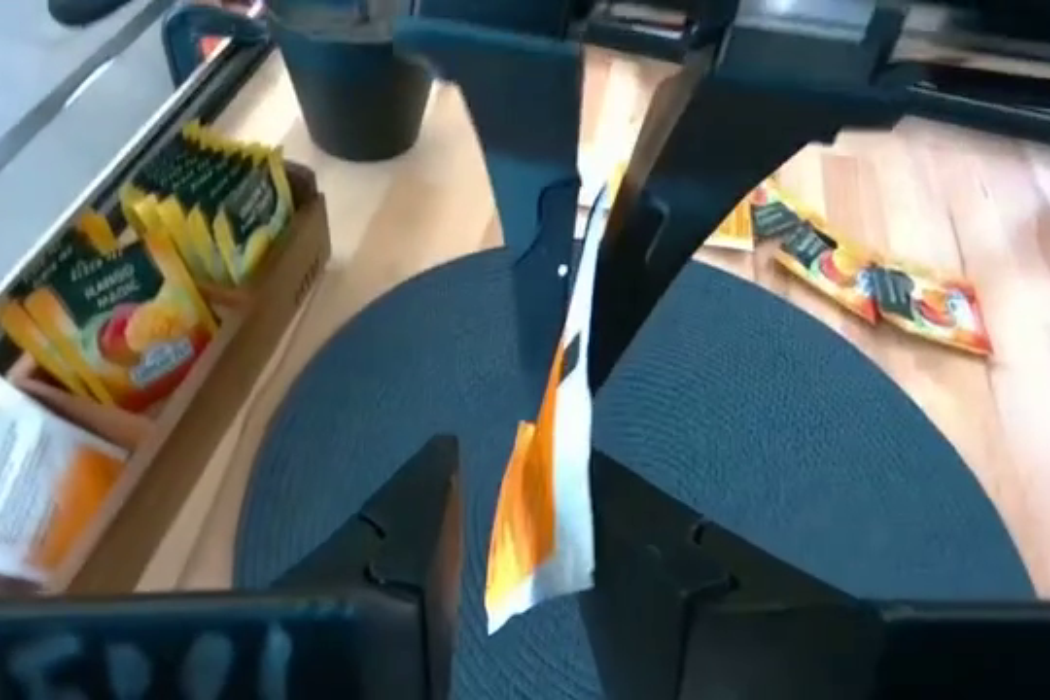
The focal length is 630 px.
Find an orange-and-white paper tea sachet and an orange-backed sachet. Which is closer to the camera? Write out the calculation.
Orange-and-white paper tea sachet: pixel (539, 570), depth ≈ 9.1 cm
Orange-backed sachet: pixel (928, 300), depth ≈ 40.3 cm
Compare the depths: 9.1 < 40.3
Closer to the camera: orange-and-white paper tea sachet
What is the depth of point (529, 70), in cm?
9.6
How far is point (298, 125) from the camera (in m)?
0.46
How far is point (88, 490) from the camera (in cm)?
27.1
